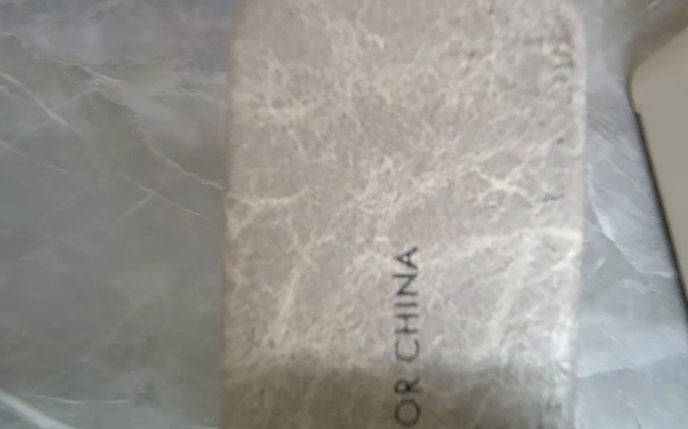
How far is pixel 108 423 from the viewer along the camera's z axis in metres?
0.17

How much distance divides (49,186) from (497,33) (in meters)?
0.20

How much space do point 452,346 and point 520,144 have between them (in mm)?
34

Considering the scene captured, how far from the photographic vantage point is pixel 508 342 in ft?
0.20

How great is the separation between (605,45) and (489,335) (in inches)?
12.68

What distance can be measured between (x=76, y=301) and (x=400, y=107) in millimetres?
177

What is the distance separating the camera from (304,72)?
2.74 inches

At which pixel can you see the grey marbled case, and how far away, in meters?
(400, 234), 0.065 meters

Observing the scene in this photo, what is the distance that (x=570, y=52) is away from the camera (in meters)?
0.06

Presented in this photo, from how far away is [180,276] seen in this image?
0.19 metres

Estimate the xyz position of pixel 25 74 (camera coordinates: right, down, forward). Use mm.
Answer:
(-143, -60, 198)

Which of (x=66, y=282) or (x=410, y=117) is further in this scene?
(x=66, y=282)

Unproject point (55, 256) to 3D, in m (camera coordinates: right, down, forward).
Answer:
(-0.122, 0.017, 0.184)

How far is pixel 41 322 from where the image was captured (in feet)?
0.58

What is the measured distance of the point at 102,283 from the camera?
18.5cm

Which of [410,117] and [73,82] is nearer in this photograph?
[410,117]

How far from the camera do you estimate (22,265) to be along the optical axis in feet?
0.60
